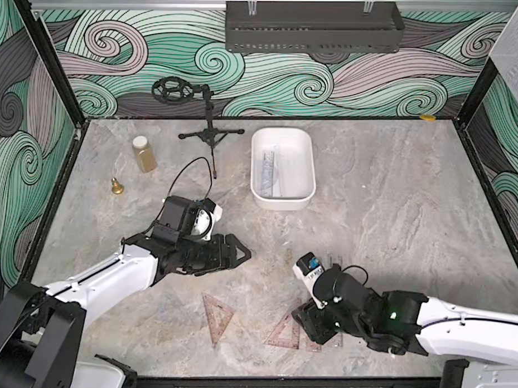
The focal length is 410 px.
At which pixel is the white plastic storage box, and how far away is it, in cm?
(284, 159), 113.6 cm
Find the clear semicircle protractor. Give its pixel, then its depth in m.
(269, 171), 1.107 m
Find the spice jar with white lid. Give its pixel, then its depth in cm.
(146, 162), 108.7 cm
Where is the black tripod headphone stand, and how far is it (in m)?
(173, 90), 0.955 m
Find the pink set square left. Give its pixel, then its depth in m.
(219, 316), 0.856 m
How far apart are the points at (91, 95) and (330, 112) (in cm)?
72.6
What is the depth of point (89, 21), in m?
1.029
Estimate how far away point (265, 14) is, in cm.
97.4
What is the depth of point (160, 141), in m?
1.191
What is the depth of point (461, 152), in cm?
115.6
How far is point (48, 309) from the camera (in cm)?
46.8
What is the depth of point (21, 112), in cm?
98.4
